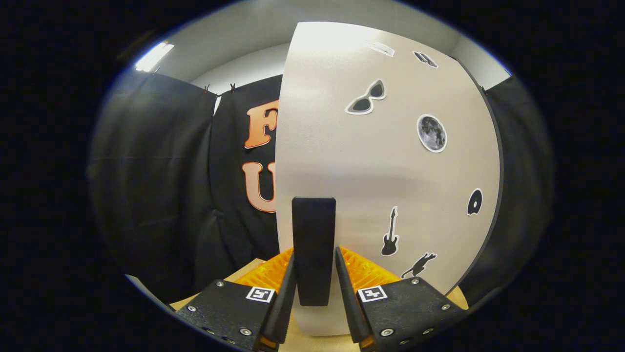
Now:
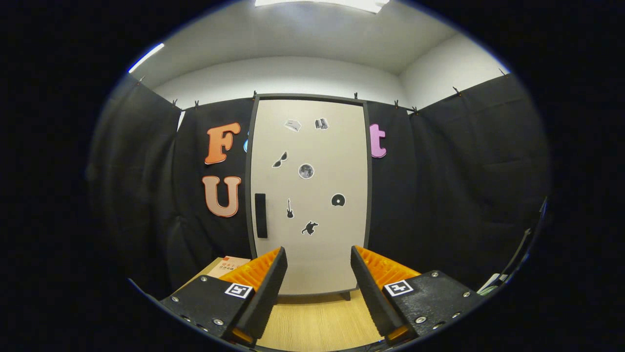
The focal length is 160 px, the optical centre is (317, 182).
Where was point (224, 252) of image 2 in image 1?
[265, 252]
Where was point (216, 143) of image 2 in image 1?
[257, 124]
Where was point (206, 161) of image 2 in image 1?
[246, 145]
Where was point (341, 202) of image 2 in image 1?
[472, 199]
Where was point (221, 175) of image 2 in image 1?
[264, 161]
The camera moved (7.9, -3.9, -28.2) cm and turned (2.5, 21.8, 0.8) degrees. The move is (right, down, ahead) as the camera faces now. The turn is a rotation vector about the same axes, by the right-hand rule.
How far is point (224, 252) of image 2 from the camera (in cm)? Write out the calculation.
Match in image 1: (265, 252)
Lens distortion: too large to triangulate
Depth ~ 96.4 cm
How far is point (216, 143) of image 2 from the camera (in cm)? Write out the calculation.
Match in image 1: (257, 124)
Lens distortion: too large to triangulate
Depth ~ 95.1 cm
